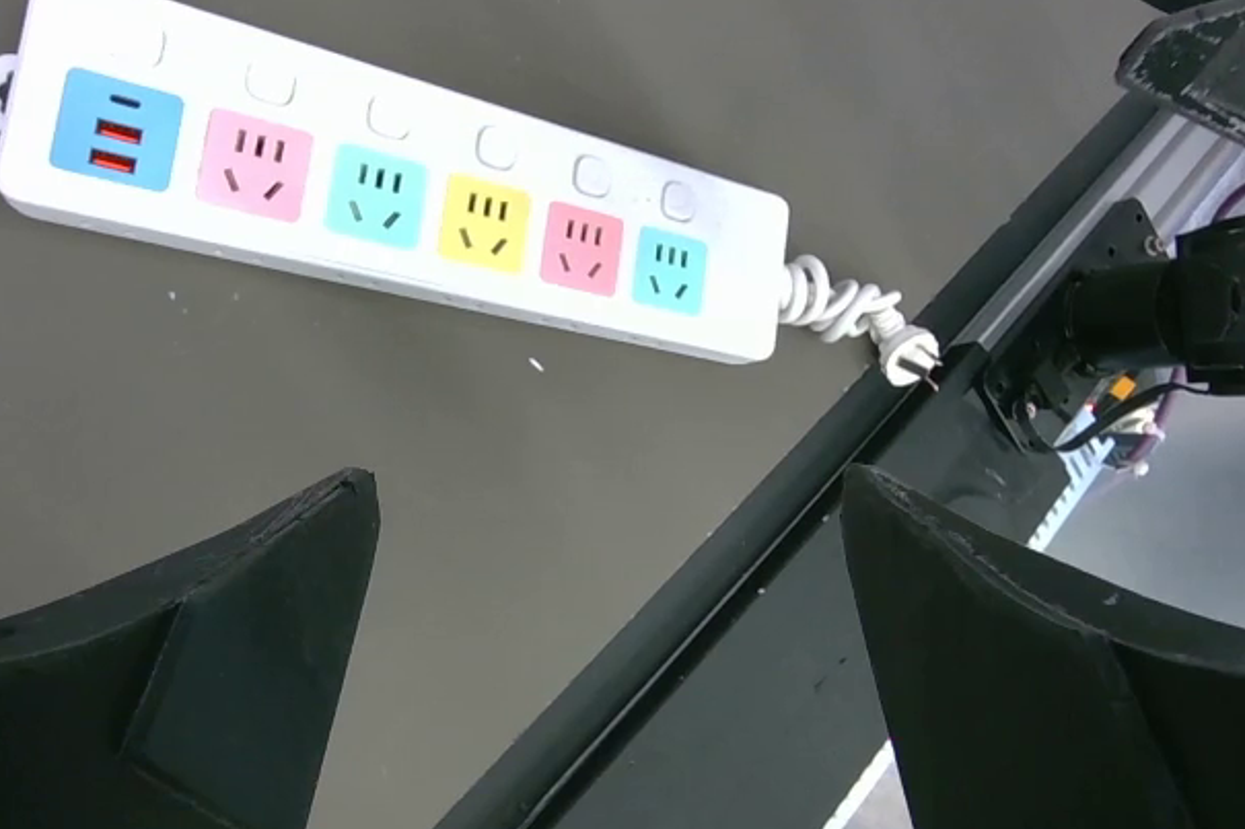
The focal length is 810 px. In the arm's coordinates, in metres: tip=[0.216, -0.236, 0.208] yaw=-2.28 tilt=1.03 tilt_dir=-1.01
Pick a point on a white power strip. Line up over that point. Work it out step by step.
White power strip: at (167, 124)
Spot straight below the gripper: (403, 474)
Gap right in the picture ≈ -0.087 m
Gap up in the picture ≈ 0.117 m
Picture right, in the arm's axes = (cos(yaw), sin(yaw)) = (cos(-2.28), sin(-2.28)) = (-0.651, -0.759)
Picture up, in the arm's axes = (-sin(yaw), cos(yaw)) = (0.759, -0.651)
Move = gap right × picture right + gap up × picture up = -0.087 × (-0.651, -0.759) + 0.117 × (0.759, -0.651) = (0.145, -0.010) m
New position = tip + move = (0.216, -0.236) + (0.145, -0.010) = (0.361, -0.246) m
Distance to move = √(0.145² + (-0.010)²) = 0.145 m
Lined up before the move (within 0.02 m)? 0.145 ≥ 0.02, so no
